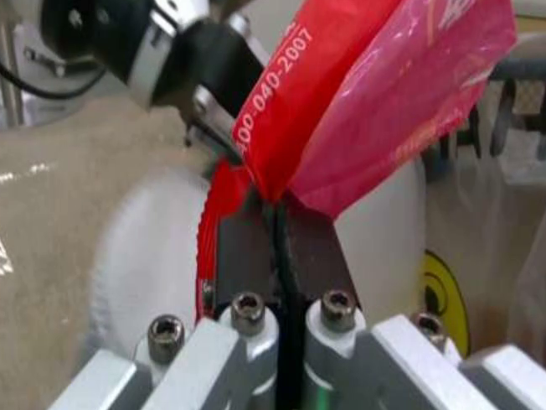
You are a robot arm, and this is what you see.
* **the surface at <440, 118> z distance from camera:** 5 inches
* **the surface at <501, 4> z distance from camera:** 5 inches
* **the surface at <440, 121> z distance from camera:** 5 inches
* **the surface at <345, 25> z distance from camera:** 4 inches
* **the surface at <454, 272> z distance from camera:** 10 inches
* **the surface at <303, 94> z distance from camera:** 4 inches
